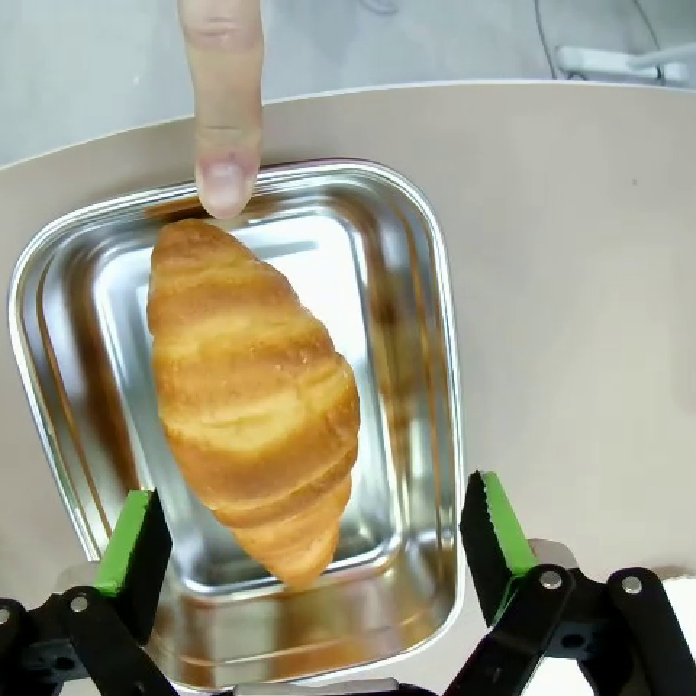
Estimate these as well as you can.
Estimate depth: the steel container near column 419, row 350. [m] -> 0.170 metres
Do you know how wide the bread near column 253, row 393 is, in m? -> 0.065 metres
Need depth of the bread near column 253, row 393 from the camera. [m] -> 0.159 metres
